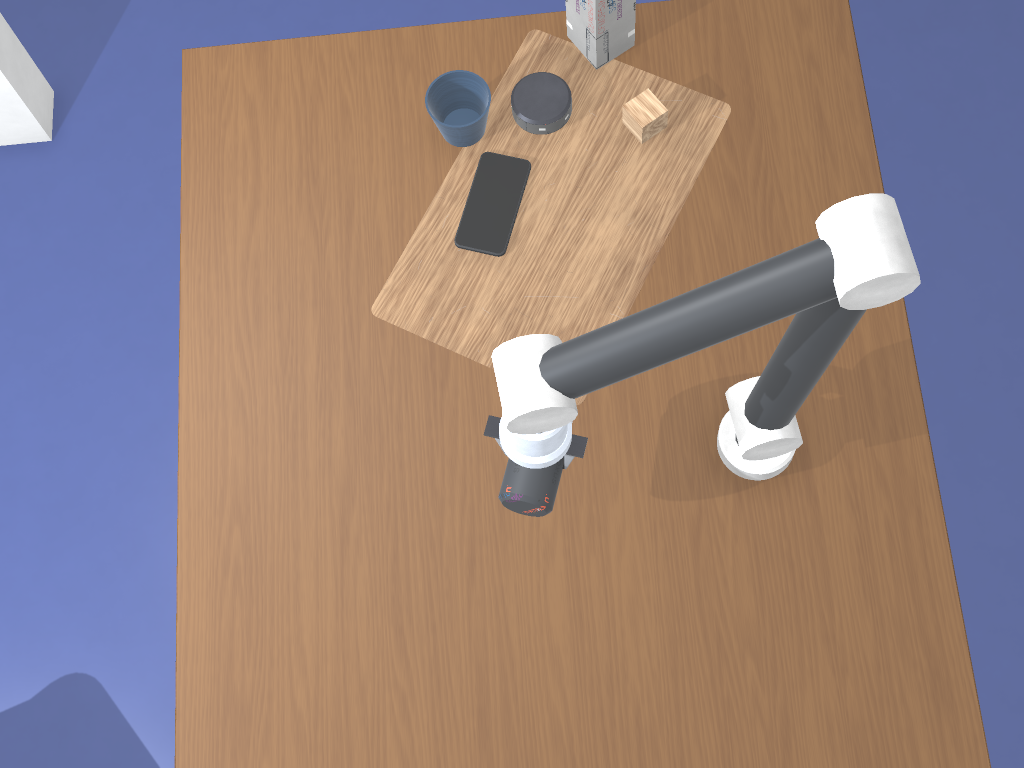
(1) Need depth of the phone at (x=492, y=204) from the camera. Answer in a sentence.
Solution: The image puts the phone at (x=492, y=204) at a depth of 1.95 meters.
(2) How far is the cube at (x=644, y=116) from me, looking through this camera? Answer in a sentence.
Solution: The cube at (x=644, y=116) appears at a camera distance of 1.94 meters.
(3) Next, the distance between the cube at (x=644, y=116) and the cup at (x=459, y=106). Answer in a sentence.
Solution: Measured point to point, the cube at (x=644, y=116) and the cup at (x=459, y=106) are 0.27 meters apart.
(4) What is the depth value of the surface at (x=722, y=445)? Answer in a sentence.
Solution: The z-distance from the camera to the surface at (x=722, y=445) is 1.78 meters.
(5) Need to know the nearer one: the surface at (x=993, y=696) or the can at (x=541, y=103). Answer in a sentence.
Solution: The nearer to the camera, of the surface at (x=993, y=696) and the can at (x=541, y=103), is the can at (x=541, y=103).
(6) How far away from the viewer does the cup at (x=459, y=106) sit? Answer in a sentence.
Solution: The cup at (x=459, y=106) is at a depth of 2.01 meters.
